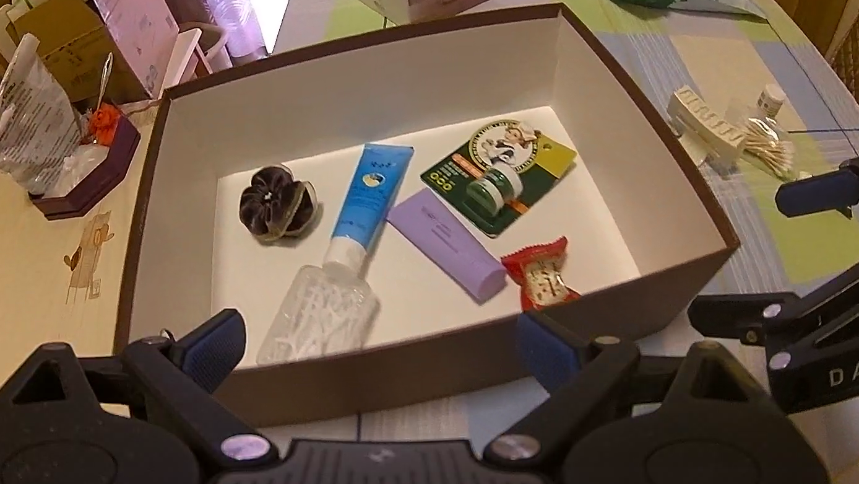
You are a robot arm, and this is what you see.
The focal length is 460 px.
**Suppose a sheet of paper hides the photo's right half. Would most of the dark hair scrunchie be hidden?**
no

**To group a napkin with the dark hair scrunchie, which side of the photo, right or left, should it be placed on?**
left

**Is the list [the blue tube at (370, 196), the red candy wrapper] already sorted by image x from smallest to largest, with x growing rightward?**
yes

